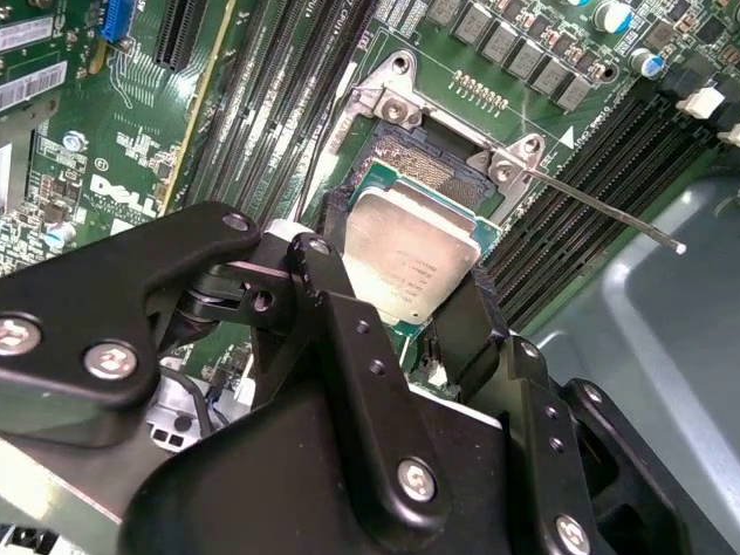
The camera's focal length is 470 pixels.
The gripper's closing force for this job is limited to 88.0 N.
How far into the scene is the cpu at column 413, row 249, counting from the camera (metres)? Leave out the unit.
0.147
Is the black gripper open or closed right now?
Partly closed, gripping something.
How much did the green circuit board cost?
I can't tell the circuit board's price from a photo.
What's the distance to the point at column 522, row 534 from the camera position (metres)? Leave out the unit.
0.069
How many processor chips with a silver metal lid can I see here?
There is one processor chip with a silver metal lid.
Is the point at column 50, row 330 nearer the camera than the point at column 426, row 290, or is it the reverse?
point at column 50, row 330
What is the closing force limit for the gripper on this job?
The closing force limit is 88.0 N.
